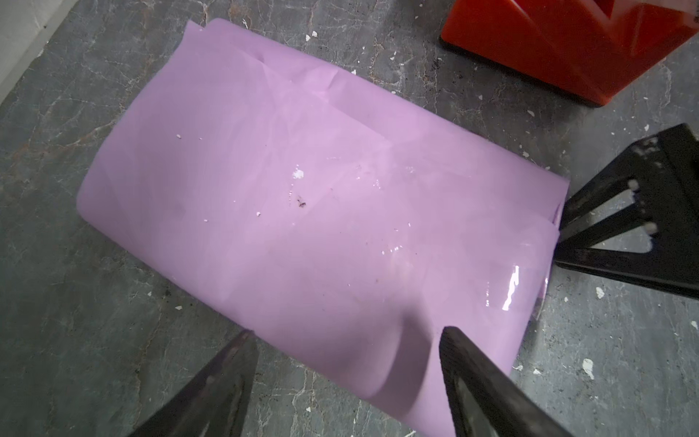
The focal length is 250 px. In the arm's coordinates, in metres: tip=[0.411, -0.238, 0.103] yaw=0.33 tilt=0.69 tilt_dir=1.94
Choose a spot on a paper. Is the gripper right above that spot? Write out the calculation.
Paper: pixel (302, 189)
Going straight down, the gripper lands at: (347, 339)
Offset right in the image ≈ -0.021 m
Offset up in the image ≈ 0.063 m
Image right, in the arm's axes = (cos(yaw), sin(yaw)) = (cos(0.33), sin(0.33)) = (0.946, 0.324)
Image up, in the arm's axes = (-sin(yaw), cos(yaw)) = (-0.324, 0.946)
Move = offset right × image right + offset up × image up = -0.021 × (0.946, 0.324) + 0.063 × (-0.324, 0.946) = (-0.040, 0.053) m
Target = tip + move = (0.411, -0.238) + (-0.040, 0.053) = (0.371, -0.185) m
Distance to move = √((-0.040)² + 0.053²) = 0.066 m
Lined up (within 0.02 m)? 0.066 ≥ 0.02, so no
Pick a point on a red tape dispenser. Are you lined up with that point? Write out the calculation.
Red tape dispenser: pixel (567, 41)
Going straight down, the gripper lands at: (347, 339)
Offset right in the image ≈ 0.161 m
Offset up in the image ≈ 0.178 m
Image right, in the arm's axes = (cos(yaw), sin(yaw)) = (cos(0.33), sin(0.33)) = (0.946, 0.324)
Image up, in the arm's axes = (-sin(yaw), cos(yaw)) = (-0.324, 0.946)
Move = offset right × image right + offset up × image up = 0.161 × (0.946, 0.324) + 0.178 × (-0.324, 0.946) = (0.095, 0.221) m
Target = tip + move = (0.411, -0.238) + (0.095, 0.221) = (0.506, -0.017) m
Distance to move = √(0.095² + 0.221²) = 0.241 m
Lined up (within 0.02 m)? 0.241 ≥ 0.02, so no
